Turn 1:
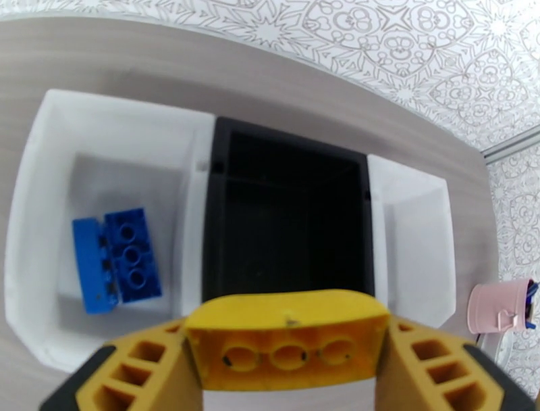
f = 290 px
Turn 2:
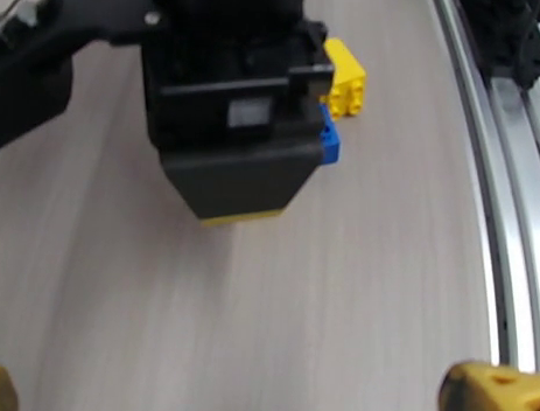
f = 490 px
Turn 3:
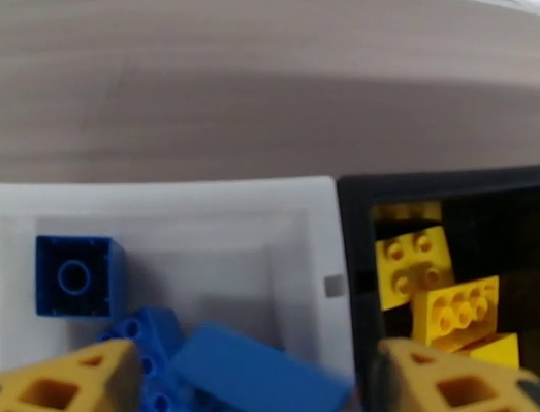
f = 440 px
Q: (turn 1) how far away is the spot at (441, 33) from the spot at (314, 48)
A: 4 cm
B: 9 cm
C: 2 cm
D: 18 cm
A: D
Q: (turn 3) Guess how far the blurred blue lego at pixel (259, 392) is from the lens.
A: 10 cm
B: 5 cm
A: A
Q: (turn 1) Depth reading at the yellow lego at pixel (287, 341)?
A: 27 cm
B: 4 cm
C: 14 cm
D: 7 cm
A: D
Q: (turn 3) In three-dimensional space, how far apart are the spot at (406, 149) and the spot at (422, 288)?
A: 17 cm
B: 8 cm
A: B
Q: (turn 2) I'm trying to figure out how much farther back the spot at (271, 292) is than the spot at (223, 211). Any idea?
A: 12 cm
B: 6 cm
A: B
